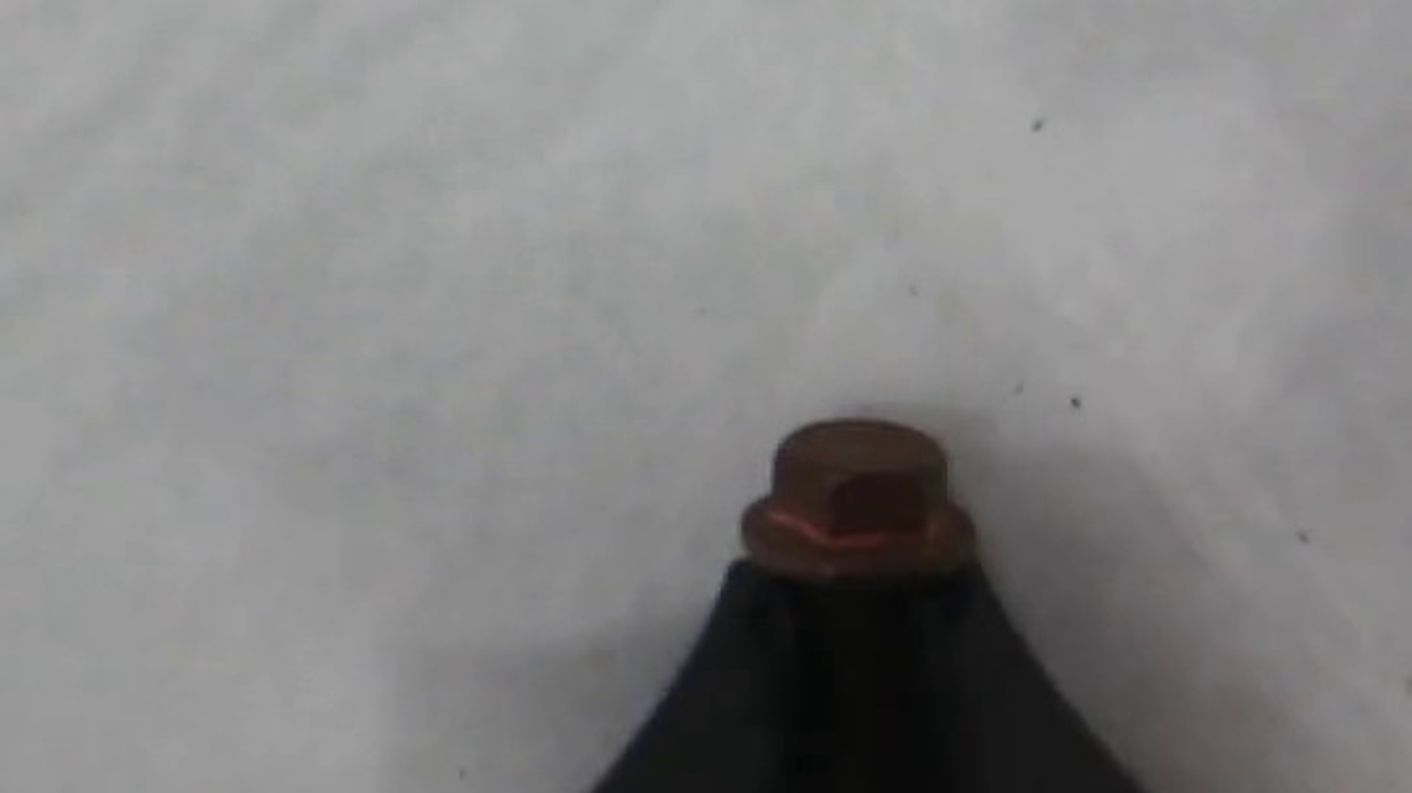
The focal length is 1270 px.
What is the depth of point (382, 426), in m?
0.119
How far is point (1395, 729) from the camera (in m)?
0.124
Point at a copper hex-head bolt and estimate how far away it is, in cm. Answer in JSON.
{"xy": [862, 509], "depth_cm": 10.3}
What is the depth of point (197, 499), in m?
0.120
